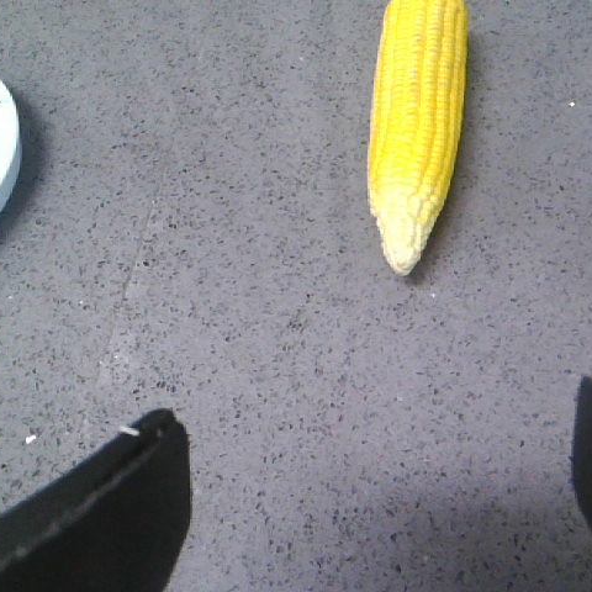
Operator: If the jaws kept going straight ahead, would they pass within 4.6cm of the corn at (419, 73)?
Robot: no
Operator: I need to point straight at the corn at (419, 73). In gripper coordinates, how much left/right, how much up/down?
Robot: Go 1.9cm right and 6.1cm up.
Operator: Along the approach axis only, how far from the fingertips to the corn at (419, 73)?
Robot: 22.7cm more.
